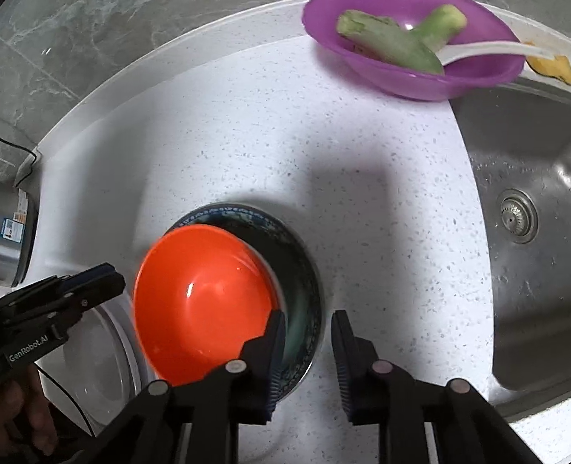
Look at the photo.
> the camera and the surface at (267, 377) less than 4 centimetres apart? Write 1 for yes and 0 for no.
0
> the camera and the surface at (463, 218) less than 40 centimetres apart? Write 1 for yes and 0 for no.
1
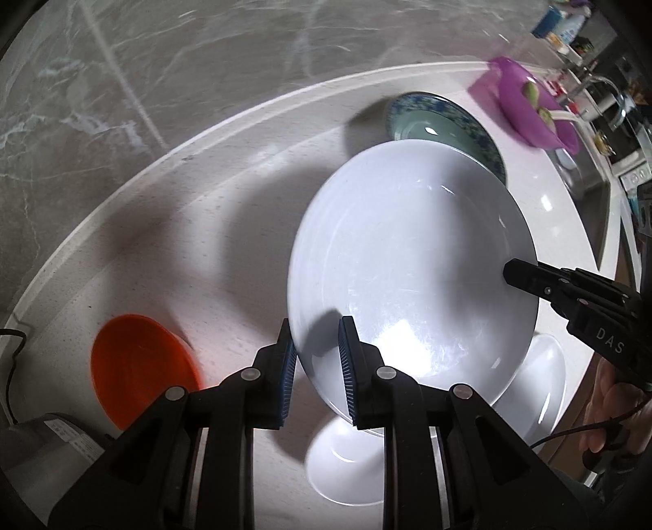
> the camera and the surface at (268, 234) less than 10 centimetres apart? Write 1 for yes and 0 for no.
0
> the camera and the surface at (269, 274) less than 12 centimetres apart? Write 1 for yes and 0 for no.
0
